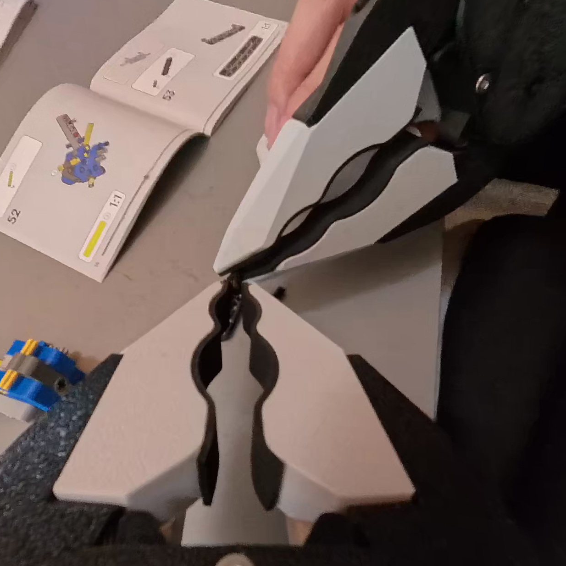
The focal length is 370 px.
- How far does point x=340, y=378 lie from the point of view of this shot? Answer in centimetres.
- 9.0 centimetres
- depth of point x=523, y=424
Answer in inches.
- 7.5 inches
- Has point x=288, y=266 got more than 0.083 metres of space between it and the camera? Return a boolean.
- true
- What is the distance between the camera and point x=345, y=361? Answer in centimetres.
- 9.6 centimetres
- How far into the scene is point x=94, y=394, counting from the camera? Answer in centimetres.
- 7.7 centimetres
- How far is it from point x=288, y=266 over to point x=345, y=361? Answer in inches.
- 2.6 inches
